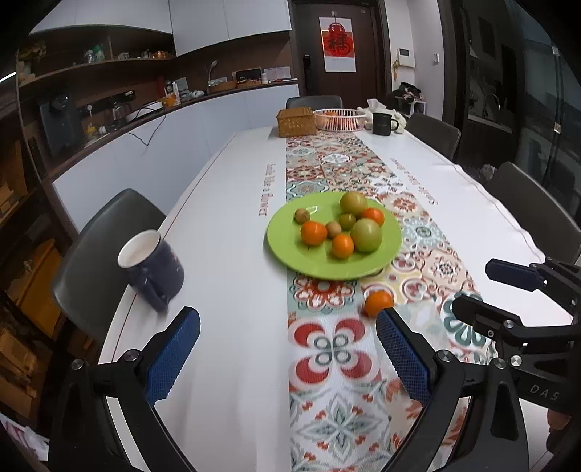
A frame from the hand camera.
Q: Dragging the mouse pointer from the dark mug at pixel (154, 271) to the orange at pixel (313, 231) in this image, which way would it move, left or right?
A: Right.
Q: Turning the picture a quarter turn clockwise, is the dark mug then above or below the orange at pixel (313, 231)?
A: Above.
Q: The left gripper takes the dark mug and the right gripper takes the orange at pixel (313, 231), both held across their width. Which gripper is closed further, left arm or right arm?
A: Right arm.
